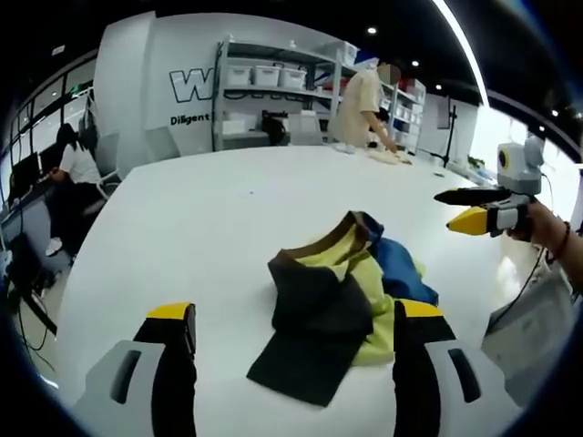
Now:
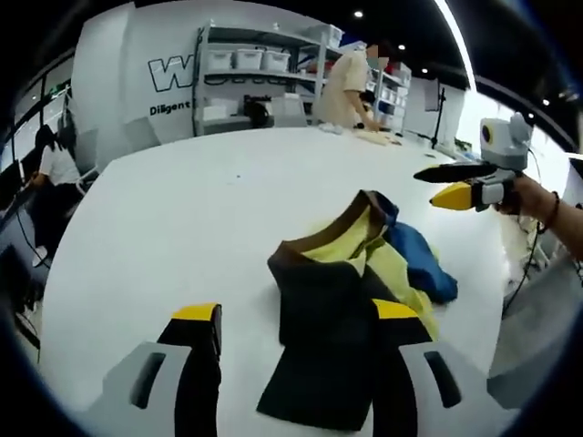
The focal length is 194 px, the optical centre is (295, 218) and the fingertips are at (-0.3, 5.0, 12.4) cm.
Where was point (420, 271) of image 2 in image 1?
[397, 282]
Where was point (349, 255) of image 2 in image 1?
[333, 262]
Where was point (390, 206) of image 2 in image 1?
[375, 225]
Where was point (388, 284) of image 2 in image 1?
[364, 289]
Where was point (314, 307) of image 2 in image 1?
[299, 299]
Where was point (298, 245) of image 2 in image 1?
[294, 253]
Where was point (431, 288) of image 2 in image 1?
[407, 296]
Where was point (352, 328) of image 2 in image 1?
[329, 320]
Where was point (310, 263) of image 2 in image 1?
[301, 267]
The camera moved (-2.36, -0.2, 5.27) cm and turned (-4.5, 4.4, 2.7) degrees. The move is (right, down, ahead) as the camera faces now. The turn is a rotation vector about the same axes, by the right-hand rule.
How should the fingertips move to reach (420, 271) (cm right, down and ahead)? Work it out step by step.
In image 1: (397, 282)
Lens distortion: too large to triangulate
Depth by eye ≈ 18.6 cm
Right of the camera ≈ 14.6 cm
Down from the camera ≈ 6.2 cm
From the fingertips = (right, down, depth) - fingertips = (14.6, 6.2, 18.6) - (-0.3, 5.0, 12.4) = (14.9, 1.2, 6.2) cm
Between the fingers? no
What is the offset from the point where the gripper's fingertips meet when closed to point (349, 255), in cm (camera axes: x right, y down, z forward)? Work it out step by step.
In image 1: (333, 262)
Lens distortion: small
Without the rotation = (333, 262) rotated by (4.5, -4.4, -2.7) degrees = (319, 244)
Parallax in x = 319 - 349 = -30 px
Pixels from centre = 319 - 295 = 24 px
Depth = (focal length * move right - pixels from centre * move ahead) / parallax = (194 * (-2.36) - 24 * 5.27) / (-30) = (-457.84 - 126.48) / (-30) = -584.32 / (-30) = 19.5 cm
Right of the camera ≈ 5.6 cm
Down from the camera ≈ 3.9 cm
From the fingertips = (right, down, depth) - fingertips = (5.6, 3.9, 19.5) - (-0.3, 5.0, 12.4) = (5.9, -1.1, 7.1) cm
Between the fingers? no
